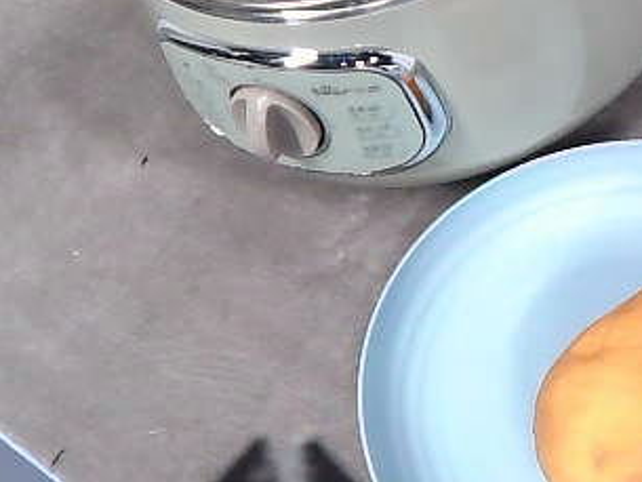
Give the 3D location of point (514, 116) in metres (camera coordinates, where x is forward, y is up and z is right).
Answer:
(0.373, 0.048, 0.075)

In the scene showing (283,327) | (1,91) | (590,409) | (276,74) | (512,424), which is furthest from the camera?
(1,91)

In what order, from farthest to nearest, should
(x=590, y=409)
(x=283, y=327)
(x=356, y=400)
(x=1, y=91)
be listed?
(x=1, y=91), (x=283, y=327), (x=356, y=400), (x=590, y=409)

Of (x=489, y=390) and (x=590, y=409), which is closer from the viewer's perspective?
(x=590, y=409)

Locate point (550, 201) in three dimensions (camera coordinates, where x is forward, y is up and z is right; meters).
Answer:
(0.400, 0.016, 0.095)

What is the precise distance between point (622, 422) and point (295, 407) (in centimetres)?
14.7

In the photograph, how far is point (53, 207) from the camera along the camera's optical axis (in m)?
0.500

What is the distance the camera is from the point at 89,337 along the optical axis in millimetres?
457

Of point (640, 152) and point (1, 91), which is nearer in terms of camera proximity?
point (640, 152)

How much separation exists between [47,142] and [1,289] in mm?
88

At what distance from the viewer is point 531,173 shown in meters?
0.396

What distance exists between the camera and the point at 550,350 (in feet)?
1.249

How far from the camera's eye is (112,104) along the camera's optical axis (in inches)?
20.41

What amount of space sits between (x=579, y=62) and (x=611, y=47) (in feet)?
0.047

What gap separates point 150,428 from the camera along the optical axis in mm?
425

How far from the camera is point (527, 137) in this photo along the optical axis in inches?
15.22

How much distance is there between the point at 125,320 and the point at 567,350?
21.6 cm

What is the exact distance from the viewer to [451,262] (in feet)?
1.319

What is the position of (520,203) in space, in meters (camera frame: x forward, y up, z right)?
(0.401, 0.016, 0.083)

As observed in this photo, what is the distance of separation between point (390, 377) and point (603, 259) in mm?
98

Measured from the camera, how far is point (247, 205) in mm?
463

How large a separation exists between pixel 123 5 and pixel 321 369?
262mm

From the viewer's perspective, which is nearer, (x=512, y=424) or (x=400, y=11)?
(x=400, y=11)
